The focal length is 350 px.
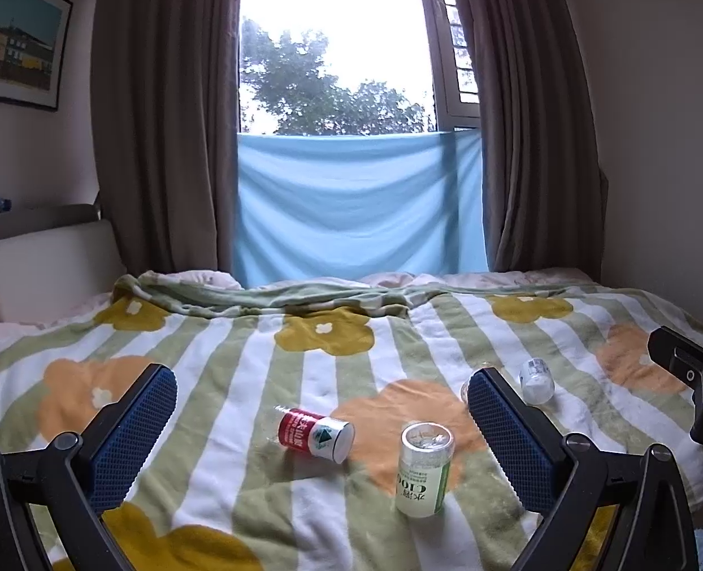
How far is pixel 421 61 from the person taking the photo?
129.3 cm

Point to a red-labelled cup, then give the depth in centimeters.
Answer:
(316,434), 43.1 centimeters

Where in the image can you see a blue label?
(536, 380)

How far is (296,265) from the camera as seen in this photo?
1389 mm

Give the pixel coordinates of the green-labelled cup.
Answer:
[421, 469]

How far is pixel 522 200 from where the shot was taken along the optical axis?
1.297m

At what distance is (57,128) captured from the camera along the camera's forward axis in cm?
82.2

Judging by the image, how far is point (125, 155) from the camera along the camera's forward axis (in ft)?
3.135

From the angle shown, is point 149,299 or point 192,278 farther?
point 192,278

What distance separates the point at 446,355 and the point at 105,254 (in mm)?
1133

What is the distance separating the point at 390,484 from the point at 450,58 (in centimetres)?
158.3

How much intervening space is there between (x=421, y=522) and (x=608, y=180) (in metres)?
1.696

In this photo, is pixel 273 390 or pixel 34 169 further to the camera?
pixel 34 169

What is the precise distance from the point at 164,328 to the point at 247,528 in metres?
0.571

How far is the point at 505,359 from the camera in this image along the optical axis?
0.668 metres

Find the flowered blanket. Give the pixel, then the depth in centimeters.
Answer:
(268, 493), 37.7 centimeters

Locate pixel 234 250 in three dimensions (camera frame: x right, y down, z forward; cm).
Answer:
(-44.5, -13.4, 128.0)

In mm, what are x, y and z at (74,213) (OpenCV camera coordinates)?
(-963, -245, 920)

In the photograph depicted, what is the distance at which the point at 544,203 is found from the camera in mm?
1335

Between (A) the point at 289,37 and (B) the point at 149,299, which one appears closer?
(B) the point at 149,299

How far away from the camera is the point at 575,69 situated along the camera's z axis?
1196 millimetres
